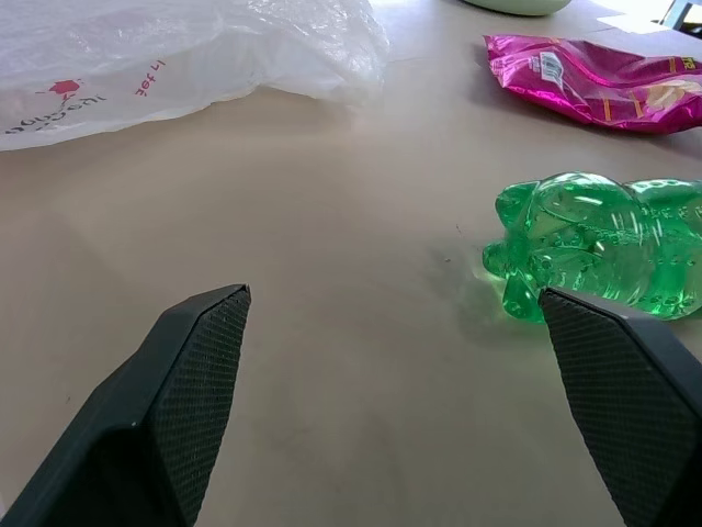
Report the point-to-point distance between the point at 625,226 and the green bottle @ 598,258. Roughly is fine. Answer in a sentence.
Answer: As the crow flies, the point at 625,226 to the green bottle @ 598,258 is 15mm.
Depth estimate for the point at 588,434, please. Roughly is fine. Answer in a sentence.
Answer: Seen from the camera, the point at 588,434 lies at a depth of 81mm.
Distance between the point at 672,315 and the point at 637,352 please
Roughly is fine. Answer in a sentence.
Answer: distance from the point at 672,315 to the point at 637,352 is roughly 122mm
